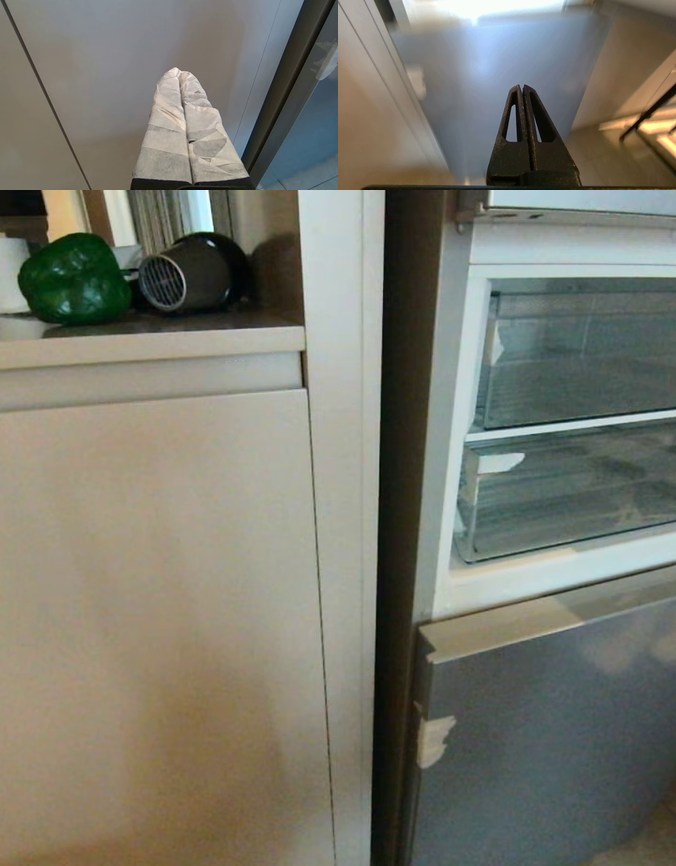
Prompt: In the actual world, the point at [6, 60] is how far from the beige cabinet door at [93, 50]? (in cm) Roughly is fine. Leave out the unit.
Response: 12

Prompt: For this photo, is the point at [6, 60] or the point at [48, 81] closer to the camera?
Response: point at [6, 60]

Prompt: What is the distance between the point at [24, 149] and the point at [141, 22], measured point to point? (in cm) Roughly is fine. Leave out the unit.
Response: 34

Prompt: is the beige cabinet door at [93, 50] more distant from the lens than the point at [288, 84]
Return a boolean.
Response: False

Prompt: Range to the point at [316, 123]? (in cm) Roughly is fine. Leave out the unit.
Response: 69

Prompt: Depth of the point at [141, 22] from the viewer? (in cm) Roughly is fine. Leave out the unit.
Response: 35

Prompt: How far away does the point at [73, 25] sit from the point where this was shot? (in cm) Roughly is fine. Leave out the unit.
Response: 31

